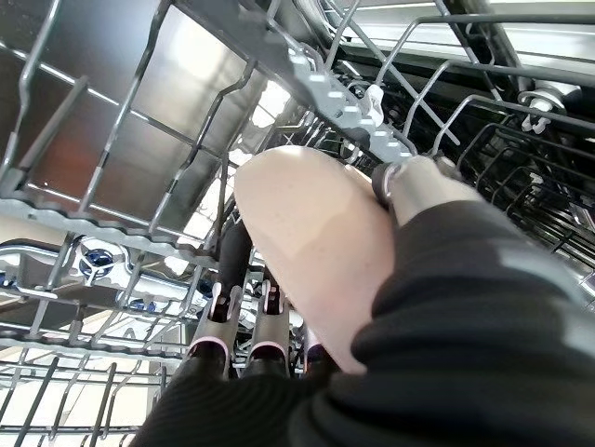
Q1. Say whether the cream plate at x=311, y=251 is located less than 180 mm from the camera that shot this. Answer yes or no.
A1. Yes.

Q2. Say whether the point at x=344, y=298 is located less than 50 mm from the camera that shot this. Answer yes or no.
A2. No.

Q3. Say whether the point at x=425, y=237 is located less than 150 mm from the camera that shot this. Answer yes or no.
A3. Yes.

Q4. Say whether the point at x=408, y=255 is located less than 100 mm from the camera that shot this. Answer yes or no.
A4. Yes.

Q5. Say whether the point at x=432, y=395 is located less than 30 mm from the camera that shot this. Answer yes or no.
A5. No.

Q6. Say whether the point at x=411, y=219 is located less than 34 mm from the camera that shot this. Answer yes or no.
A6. No.

